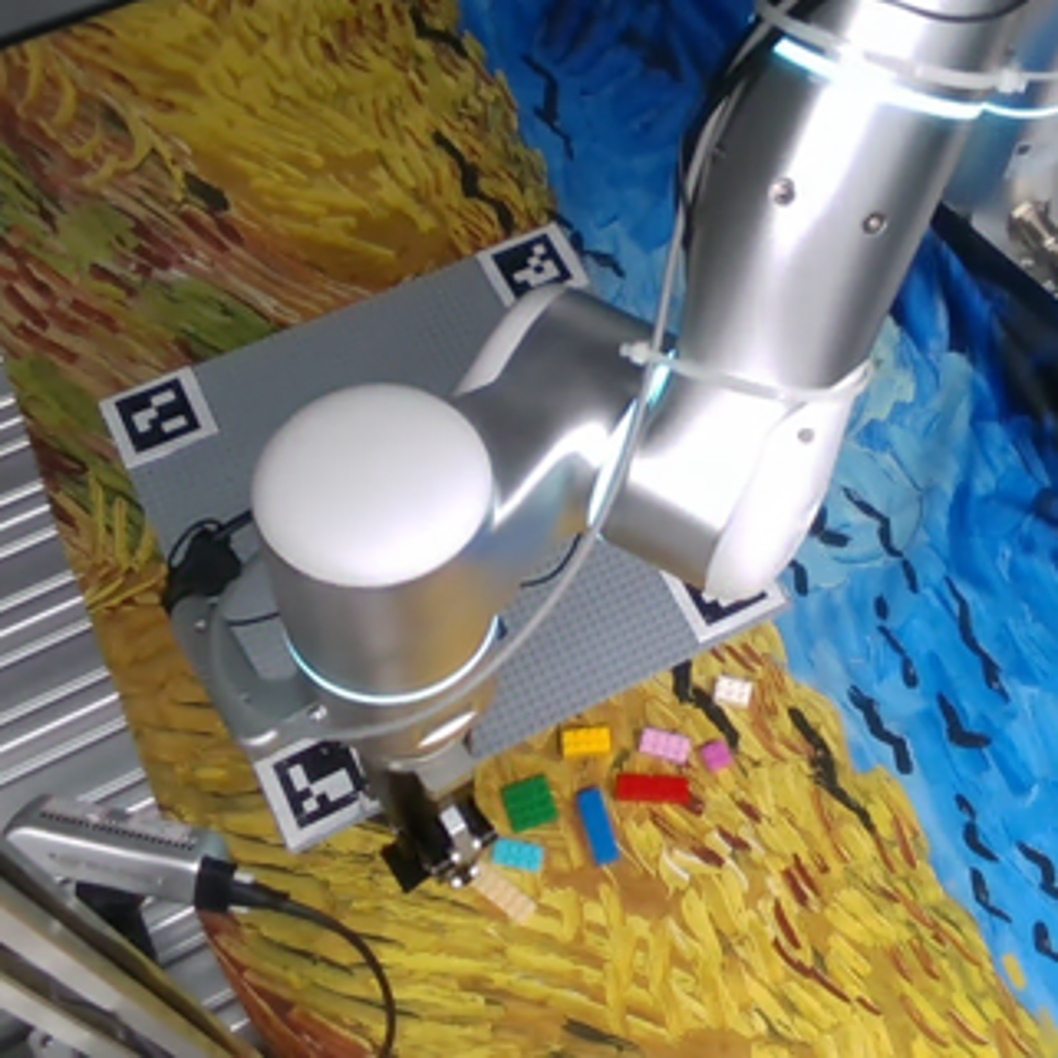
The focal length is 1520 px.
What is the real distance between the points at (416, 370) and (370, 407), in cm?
2.6
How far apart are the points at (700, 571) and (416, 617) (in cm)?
12.7
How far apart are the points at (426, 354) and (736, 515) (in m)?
0.148
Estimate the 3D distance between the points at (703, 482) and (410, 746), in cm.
20.7
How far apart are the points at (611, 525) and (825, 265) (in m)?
0.154
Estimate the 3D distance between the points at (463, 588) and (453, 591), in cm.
0.6
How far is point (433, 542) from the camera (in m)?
0.582
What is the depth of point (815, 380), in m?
0.628
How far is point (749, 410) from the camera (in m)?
0.633
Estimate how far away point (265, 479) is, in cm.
56.8
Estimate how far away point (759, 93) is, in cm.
59.2
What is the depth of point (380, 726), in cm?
70.9
